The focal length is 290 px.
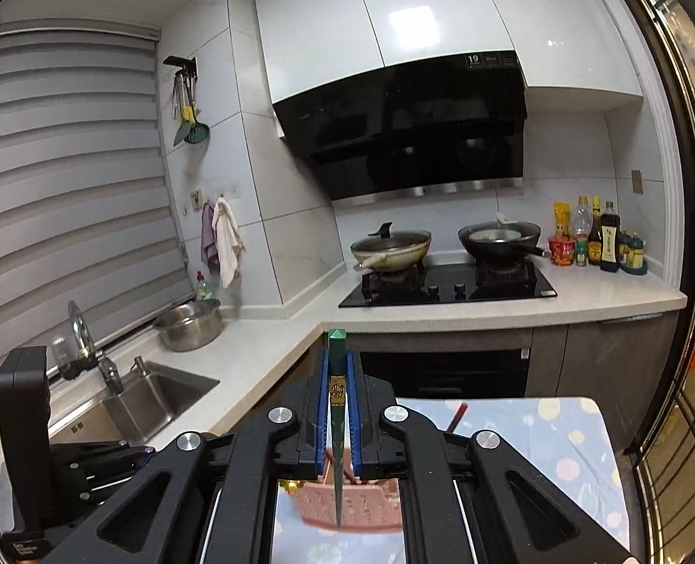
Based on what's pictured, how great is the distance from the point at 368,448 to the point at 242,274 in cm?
105.7

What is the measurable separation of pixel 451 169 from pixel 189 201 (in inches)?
42.20

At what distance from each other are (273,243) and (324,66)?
681mm

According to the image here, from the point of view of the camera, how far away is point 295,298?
1082 mm

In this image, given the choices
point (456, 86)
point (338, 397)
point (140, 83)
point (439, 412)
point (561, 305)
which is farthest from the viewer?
point (140, 83)

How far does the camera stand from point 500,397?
0.842 metres

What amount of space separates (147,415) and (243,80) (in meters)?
1.206

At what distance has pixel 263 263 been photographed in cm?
99.4

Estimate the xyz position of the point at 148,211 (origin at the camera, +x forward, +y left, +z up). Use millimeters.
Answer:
(973, 799, 285)

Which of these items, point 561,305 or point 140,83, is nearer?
point 561,305

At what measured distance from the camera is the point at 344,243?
59.15 inches

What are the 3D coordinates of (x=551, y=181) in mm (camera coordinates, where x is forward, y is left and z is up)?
(1033, -911, 447)

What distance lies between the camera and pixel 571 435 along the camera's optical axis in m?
0.367

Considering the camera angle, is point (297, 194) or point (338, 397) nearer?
point (338, 397)

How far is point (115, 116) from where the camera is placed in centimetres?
76.5

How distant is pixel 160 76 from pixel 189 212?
0.703 m

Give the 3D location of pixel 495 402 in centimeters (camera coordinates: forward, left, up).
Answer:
(49.6, -29.2, -23.5)

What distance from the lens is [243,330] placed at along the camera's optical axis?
0.998 metres

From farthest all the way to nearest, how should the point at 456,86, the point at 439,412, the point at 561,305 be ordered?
the point at 456,86, the point at 561,305, the point at 439,412

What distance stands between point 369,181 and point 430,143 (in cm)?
32.7

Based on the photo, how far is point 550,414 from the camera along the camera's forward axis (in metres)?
0.429

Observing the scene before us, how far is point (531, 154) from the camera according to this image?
1.031 metres
